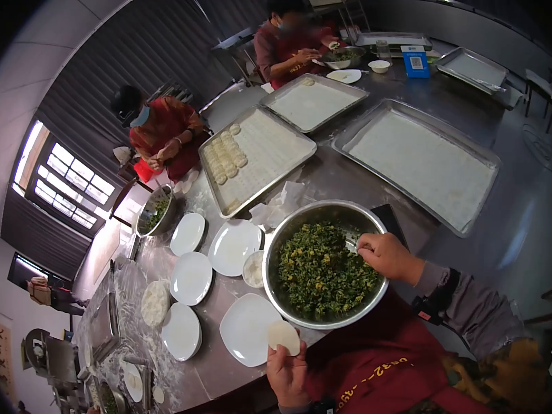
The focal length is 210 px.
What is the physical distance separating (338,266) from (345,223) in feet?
0.40

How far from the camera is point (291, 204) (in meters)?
0.62

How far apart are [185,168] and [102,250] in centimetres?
247.0

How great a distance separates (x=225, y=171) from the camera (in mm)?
835

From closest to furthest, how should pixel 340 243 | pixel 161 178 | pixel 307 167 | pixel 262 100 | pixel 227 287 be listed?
pixel 340 243, pixel 227 287, pixel 307 167, pixel 262 100, pixel 161 178

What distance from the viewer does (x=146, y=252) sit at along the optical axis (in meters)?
0.86

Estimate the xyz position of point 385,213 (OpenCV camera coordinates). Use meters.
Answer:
(0.274, 0.012, 0.483)

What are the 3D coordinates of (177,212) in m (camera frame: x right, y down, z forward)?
(-0.443, 0.020, 0.888)

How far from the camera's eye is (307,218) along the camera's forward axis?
0.56 metres

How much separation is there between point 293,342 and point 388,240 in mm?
240

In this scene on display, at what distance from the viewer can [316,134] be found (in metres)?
0.74

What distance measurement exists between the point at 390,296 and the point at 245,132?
2.873 ft

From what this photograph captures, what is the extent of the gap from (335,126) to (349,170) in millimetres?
224

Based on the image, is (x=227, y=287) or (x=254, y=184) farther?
(x=254, y=184)

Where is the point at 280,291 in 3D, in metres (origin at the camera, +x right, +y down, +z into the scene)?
(0.011, 0.200, 0.478)

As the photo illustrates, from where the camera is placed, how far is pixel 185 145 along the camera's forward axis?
3.383ft

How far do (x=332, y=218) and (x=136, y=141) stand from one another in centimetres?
107.0

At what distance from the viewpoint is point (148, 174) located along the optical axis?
253.4cm

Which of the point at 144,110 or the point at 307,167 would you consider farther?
the point at 144,110

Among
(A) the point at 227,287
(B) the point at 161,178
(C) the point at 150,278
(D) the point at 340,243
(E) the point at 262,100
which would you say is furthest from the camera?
(B) the point at 161,178

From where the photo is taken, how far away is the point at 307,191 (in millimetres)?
636

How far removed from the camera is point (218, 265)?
0.62 meters

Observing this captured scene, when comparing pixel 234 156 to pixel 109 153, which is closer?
pixel 234 156
